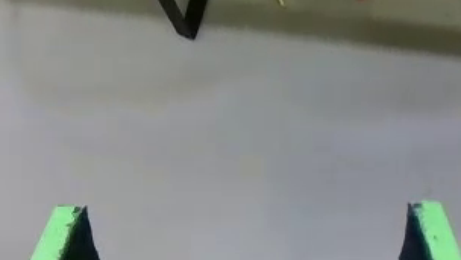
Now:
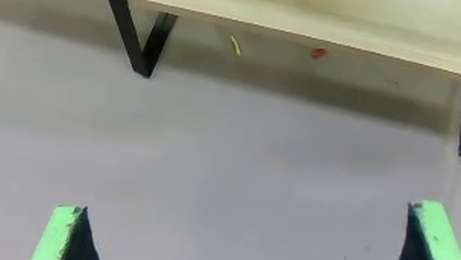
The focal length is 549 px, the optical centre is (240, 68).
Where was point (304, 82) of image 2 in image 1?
[351, 25]
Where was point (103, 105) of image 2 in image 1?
[151, 72]
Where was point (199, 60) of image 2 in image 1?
[242, 15]
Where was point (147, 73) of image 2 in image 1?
[192, 36]
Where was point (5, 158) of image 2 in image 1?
[59, 138]
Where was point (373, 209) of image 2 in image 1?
[436, 147]
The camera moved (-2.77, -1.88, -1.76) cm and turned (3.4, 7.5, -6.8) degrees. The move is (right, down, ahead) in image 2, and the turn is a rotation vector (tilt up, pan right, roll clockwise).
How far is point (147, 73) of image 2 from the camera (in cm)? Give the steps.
Same point in image 1: (192, 36)
Lens distortion: small
Without the rotation = (192, 36) rotated by (-3.4, -7.5, 6.8) degrees = (121, 58)
Disparity in x = 121 − 147 = -26 px
Pixels from centre = 121 − 240 = -119 px
Depth = (focal length × move right − pixels from centre × move ahead) / disparity = (549 × (-2.77) − (-119) × (-1.76)) / (-26) = (-1520.73 − 209.44) / (-26) = -1730.17 / (-26) = 66.5 cm
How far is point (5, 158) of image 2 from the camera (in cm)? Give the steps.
Same point in image 1: (59, 138)
Lens distortion: too large to triangulate
Depth ≈ 61.5 cm
